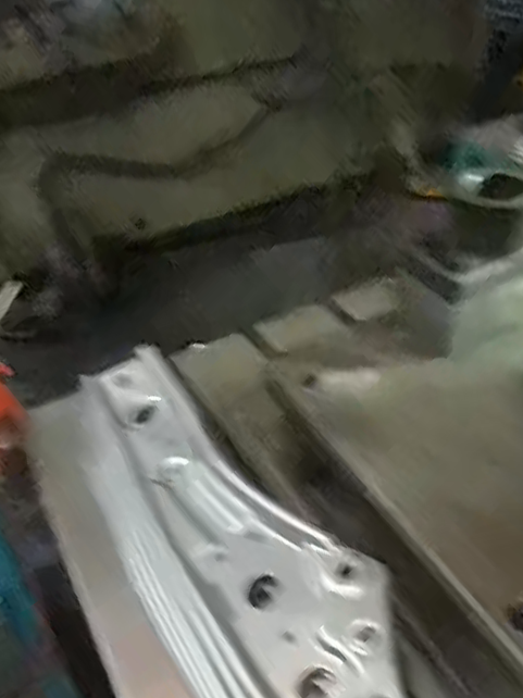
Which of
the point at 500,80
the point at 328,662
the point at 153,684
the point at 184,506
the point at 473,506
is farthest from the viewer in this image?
the point at 500,80

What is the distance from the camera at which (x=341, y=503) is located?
0.568m

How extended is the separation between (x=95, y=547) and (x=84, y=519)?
0.116 ft

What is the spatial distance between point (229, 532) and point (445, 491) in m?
0.159

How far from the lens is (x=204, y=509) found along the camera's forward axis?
21.14 inches

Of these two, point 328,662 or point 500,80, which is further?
point 500,80

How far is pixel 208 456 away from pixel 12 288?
0.300 meters

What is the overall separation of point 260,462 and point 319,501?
181 mm

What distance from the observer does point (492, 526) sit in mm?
477

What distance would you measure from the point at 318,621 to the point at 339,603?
0.059ft

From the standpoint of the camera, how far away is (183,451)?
1.910 feet

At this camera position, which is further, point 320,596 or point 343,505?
point 343,505

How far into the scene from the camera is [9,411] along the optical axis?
72.0 centimetres

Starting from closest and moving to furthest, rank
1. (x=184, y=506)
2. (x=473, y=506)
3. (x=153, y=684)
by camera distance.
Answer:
(x=473, y=506)
(x=184, y=506)
(x=153, y=684)

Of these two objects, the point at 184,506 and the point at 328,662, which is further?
the point at 184,506

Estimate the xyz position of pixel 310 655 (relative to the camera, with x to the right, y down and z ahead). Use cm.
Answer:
(3.1, 19.1, 42.6)

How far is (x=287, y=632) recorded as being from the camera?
0.440m

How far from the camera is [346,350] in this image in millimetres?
616

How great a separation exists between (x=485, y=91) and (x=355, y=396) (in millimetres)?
1085

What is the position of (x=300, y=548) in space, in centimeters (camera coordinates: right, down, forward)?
(2.8, 14.2, 48.8)

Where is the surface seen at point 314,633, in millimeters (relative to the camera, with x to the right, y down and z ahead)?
(34, 181, 434)

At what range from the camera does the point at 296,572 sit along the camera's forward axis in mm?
472

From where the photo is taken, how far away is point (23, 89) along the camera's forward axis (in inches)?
23.85
